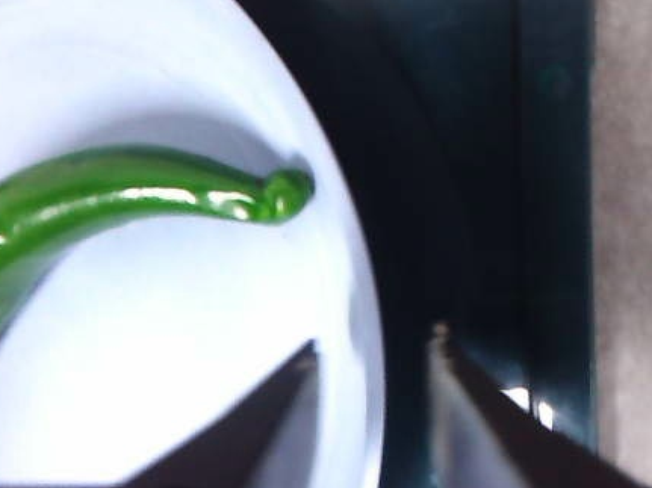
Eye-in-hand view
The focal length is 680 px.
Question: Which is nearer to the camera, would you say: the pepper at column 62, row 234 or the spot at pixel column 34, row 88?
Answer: the pepper at column 62, row 234

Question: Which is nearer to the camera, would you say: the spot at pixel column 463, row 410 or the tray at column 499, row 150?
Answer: the spot at pixel column 463, row 410

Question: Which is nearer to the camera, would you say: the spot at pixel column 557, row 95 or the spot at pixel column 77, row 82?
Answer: the spot at pixel column 557, row 95

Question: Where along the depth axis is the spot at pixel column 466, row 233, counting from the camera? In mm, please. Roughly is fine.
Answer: 141 mm

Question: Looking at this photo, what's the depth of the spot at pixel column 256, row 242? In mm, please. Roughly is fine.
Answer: 160 mm

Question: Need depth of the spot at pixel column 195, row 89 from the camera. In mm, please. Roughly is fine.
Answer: 160 mm

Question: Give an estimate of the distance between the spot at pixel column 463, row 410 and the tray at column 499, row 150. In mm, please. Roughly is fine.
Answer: 57 mm

